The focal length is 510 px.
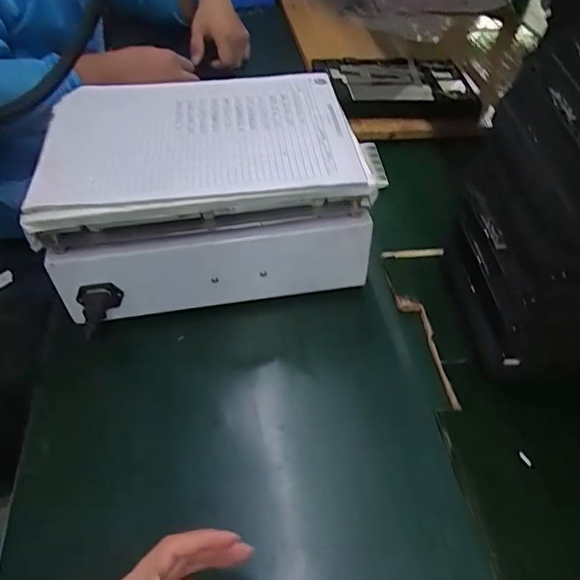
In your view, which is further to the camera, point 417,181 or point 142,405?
point 417,181

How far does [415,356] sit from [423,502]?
135 mm

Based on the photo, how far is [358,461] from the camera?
0.43 metres

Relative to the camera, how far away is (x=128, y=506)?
0.44m

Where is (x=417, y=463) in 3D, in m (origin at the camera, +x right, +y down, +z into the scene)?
(0.107, 0.146, 0.428)

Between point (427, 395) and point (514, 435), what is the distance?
77 mm

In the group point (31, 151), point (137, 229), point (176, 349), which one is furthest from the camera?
point (31, 151)

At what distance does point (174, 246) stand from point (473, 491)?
1.089 ft

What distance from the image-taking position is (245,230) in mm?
471

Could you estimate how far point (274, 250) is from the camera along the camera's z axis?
49.3 centimetres

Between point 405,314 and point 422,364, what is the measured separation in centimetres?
6.3

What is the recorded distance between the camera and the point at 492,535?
396mm

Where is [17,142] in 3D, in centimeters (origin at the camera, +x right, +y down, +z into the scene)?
(-41.5, -22.4, 77.7)

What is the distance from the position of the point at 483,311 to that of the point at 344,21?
92.7cm

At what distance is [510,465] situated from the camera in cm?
41.8

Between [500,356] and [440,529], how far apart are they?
148 millimetres

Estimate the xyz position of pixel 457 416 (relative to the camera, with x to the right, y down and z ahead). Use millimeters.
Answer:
(145, 109, 442)

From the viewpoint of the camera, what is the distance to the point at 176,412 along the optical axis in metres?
0.48

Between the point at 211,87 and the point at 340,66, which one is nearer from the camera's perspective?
the point at 211,87

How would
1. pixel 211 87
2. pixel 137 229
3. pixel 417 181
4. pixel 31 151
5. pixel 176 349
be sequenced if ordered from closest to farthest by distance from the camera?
pixel 137 229
pixel 176 349
pixel 211 87
pixel 417 181
pixel 31 151

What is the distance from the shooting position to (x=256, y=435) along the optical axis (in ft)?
1.48

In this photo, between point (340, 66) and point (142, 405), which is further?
point (340, 66)

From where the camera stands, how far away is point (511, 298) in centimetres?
38.6
